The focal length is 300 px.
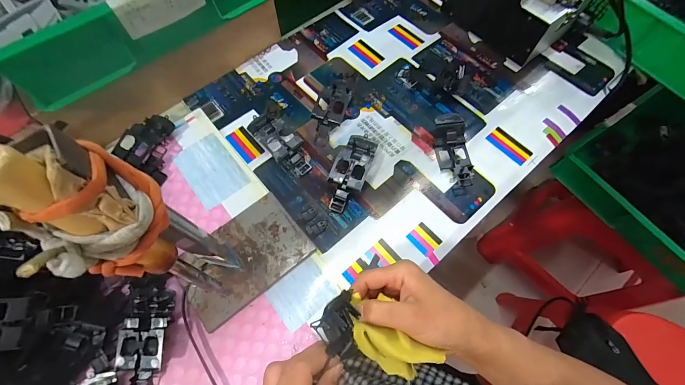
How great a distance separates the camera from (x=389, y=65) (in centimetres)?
49.4

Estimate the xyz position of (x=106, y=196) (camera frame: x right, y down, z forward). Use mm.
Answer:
(-111, 2, 141)

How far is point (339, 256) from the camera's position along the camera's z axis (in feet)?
1.230

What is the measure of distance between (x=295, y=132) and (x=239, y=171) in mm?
99

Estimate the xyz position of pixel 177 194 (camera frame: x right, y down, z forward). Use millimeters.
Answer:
(-224, 3, 408)

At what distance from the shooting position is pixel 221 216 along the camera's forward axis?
1.292ft

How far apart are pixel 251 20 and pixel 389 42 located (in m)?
0.227

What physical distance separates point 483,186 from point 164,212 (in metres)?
0.382

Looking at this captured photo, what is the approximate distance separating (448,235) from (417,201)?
60mm

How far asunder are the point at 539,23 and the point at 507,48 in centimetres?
6.0

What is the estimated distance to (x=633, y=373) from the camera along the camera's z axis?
49.2cm

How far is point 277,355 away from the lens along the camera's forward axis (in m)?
0.327

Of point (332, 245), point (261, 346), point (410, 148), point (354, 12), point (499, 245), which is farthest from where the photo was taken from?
point (499, 245)

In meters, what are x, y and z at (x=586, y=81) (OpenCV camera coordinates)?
(0.393, -0.180, 0.483)

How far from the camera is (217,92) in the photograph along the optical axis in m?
0.478

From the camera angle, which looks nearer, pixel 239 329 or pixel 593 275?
pixel 239 329

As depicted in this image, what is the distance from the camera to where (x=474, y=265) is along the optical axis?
1093mm

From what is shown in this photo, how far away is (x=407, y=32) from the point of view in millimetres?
526

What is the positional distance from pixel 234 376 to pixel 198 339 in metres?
0.057

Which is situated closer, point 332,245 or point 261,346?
point 261,346

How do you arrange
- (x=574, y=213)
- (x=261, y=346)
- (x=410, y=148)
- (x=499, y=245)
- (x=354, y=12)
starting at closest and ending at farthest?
(x=261, y=346) → (x=410, y=148) → (x=354, y=12) → (x=574, y=213) → (x=499, y=245)

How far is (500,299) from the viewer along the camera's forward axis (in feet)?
3.421

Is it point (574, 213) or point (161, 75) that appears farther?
point (574, 213)
